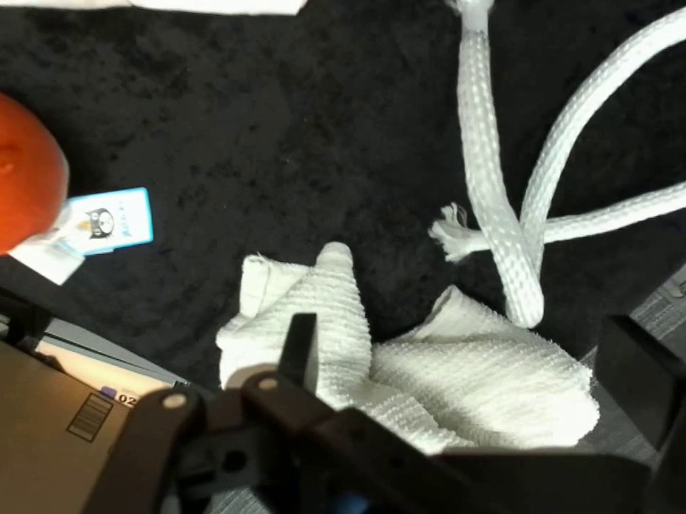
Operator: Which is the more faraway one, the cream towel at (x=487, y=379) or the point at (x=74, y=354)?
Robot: It's the point at (x=74, y=354).
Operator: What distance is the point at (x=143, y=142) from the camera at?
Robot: It's about 27.9 centimeters away.
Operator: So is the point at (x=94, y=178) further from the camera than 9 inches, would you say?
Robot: yes
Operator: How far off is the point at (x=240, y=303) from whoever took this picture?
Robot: Estimated at 31.7 centimeters.
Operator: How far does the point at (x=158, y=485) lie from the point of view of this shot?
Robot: The depth is 8.5 centimeters.
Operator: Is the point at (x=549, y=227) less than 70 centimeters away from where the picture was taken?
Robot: yes
